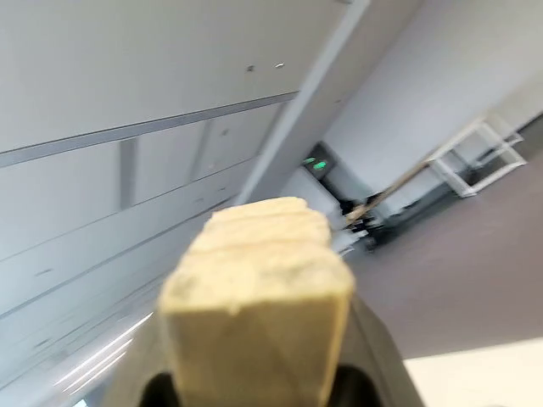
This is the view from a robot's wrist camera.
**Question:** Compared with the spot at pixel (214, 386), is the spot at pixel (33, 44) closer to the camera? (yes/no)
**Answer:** no

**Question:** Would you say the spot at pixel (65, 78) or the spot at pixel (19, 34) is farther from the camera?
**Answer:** spot at pixel (65, 78)

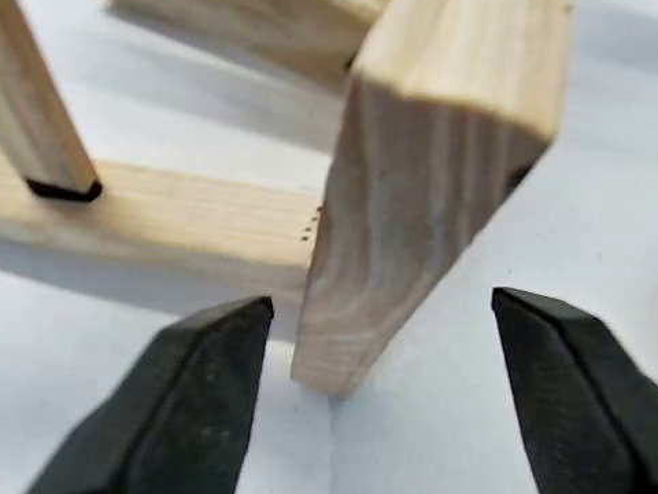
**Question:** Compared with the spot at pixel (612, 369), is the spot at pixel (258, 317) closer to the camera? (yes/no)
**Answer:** no

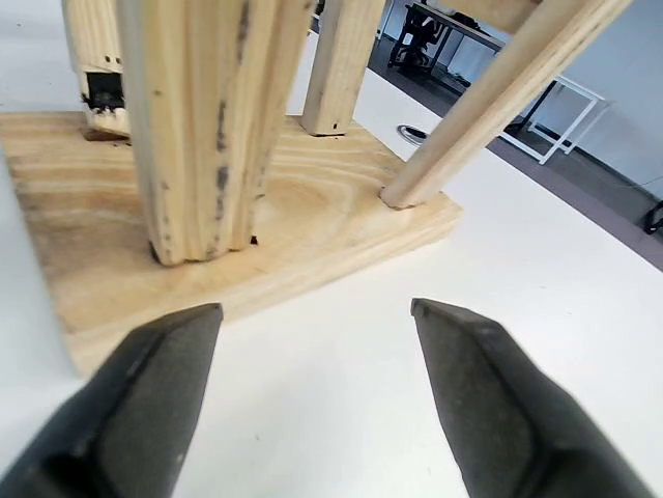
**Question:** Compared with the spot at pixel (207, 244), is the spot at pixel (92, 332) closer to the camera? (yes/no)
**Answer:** yes

